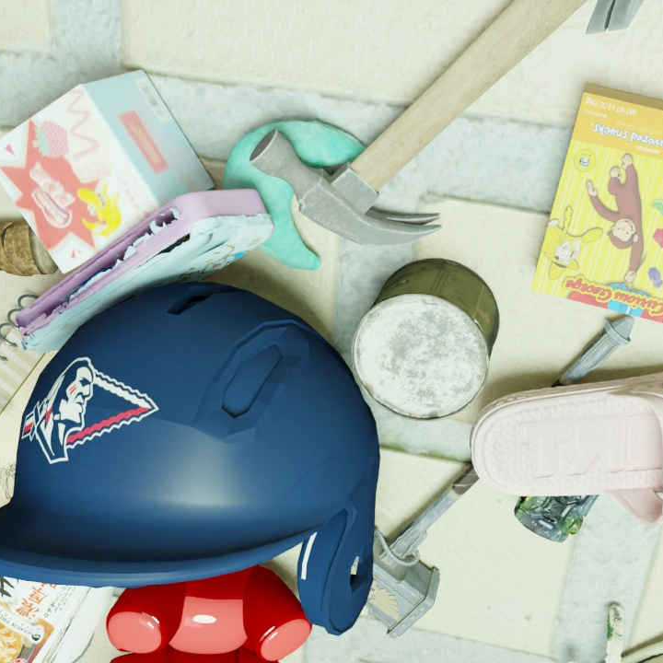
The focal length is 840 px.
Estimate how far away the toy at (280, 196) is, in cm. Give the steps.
Opposite edges: (321, 121), (270, 257)
Physical size ~ 9.8 cm
Size in pixels = sqrt((321 - 270)**2 + (257 - 121)**2) = 145 px
Depth = focal length * physical size / size in pixels = 840 * 9.8 / 145 = 56.8 cm
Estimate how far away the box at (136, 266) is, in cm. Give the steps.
Opposite edges: (16, 323), (262, 202)
Physical size ~ 18.6 cm
Size in pixels = sqrt((262 - 16)**2 + (323 - 202)**2) = 274 px
Depth = focal length * physical size / size in pixels = 840 * 18.6 / 274 = 57.0 cm
